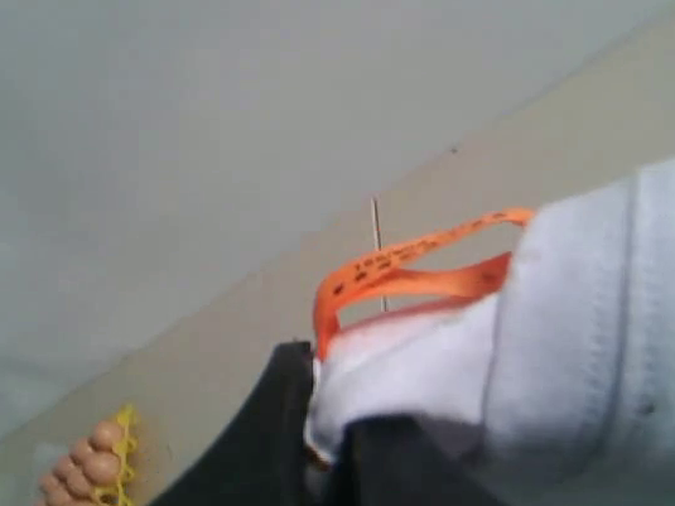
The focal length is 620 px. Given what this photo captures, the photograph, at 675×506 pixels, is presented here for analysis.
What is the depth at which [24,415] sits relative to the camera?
3.756 ft

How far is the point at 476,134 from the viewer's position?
70.1 cm

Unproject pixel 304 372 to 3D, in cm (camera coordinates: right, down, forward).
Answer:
(-0.5, 2.0, 10.2)

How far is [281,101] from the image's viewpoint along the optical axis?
63.3 centimetres

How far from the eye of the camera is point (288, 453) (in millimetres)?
80

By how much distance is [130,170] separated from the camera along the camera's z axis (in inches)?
26.80

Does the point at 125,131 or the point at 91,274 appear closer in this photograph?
the point at 125,131

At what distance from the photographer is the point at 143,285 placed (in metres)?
0.855

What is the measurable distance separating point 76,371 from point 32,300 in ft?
0.717

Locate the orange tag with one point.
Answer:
[400,274]

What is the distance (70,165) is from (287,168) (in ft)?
0.774

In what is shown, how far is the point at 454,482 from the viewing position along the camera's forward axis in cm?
7.4

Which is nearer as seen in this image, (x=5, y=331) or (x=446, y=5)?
(x=446, y=5)

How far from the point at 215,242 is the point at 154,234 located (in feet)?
0.252

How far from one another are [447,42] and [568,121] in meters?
0.143

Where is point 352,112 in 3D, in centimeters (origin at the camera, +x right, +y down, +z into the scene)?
(1.6, -15.1, 66.3)

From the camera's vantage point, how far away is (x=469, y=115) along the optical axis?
690 millimetres

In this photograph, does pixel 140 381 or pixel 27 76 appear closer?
pixel 27 76
